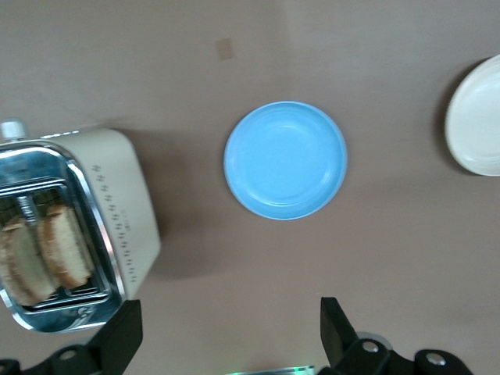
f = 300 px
(1) To approach the toaster seen at (87, 171) from its side facing toward the gripper, should you come in from the right or left, in the camera's view?
Solution: right
(2) Suppose the planner flips the frame vertically. Which side, left or right, holds the toaster seen at (87, 171)?
Solution: left
(3) If this photo were placed immediately to the right of another photo, would the slice seen at (65, 251) be closer to the join than to this photo's outer edge?
Solution: yes
(4) In image coordinates where y increases downward, which object has the bigger y value: the toaster seen at (87, 171) or the slice seen at (65, 251)?
Solution: the slice
